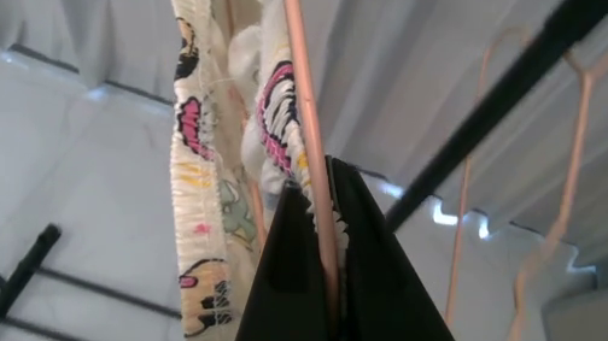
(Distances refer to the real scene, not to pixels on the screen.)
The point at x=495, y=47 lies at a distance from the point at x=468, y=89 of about 5.8 in.
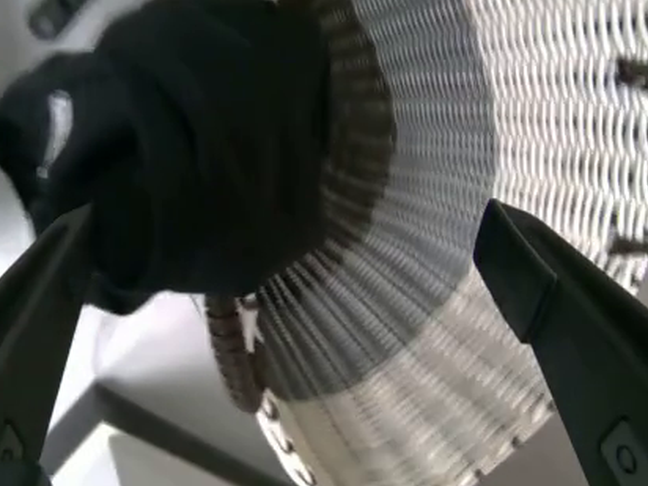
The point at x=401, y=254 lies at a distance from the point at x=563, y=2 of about 11.6 in.
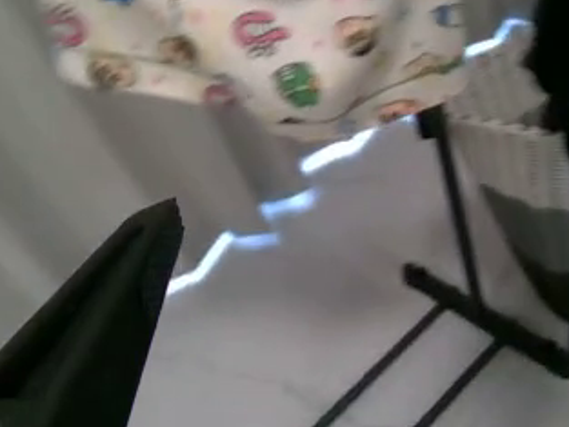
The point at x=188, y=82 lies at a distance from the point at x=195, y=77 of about 0.5 in.
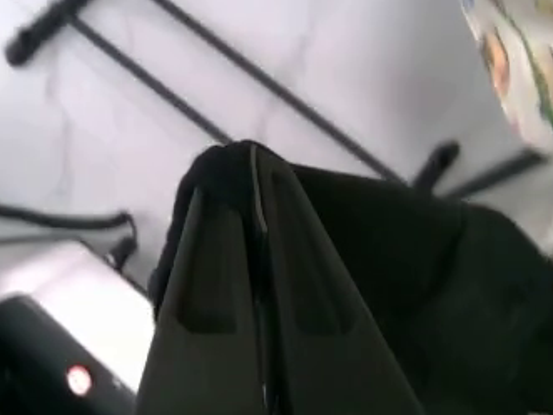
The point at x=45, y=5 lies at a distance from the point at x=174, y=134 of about 13.5 in.
